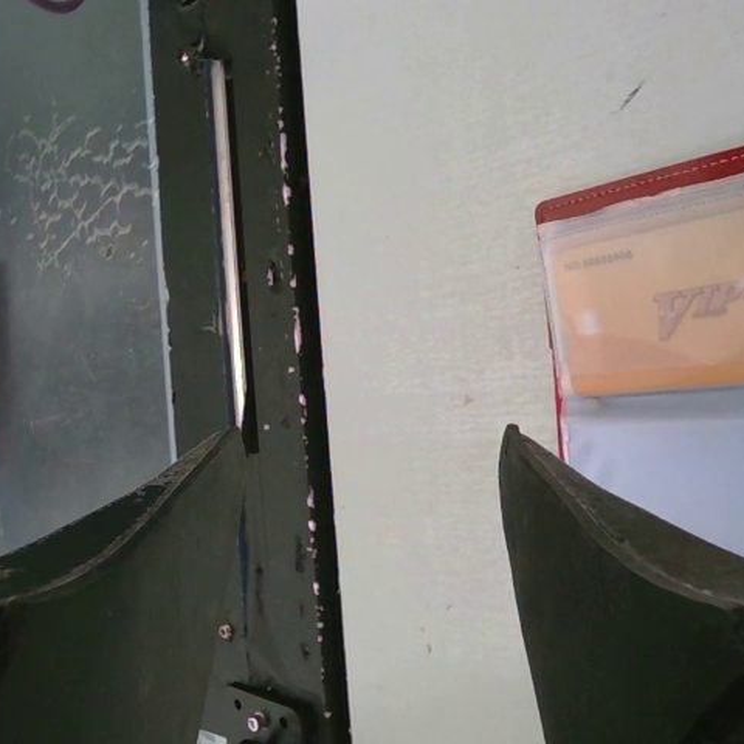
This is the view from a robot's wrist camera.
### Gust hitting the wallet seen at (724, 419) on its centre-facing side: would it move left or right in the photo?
right

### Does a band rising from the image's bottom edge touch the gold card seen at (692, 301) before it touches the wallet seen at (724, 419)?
no

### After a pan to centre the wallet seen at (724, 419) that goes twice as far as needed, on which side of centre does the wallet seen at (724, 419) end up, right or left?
left

